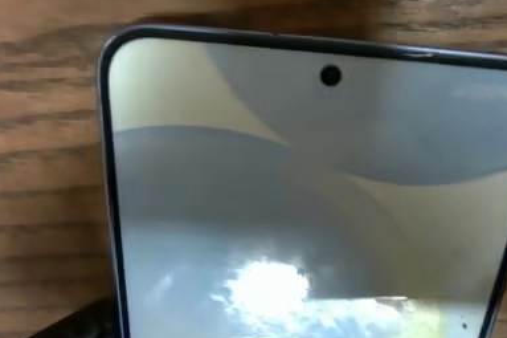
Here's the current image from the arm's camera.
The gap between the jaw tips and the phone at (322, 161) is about 39 mm.
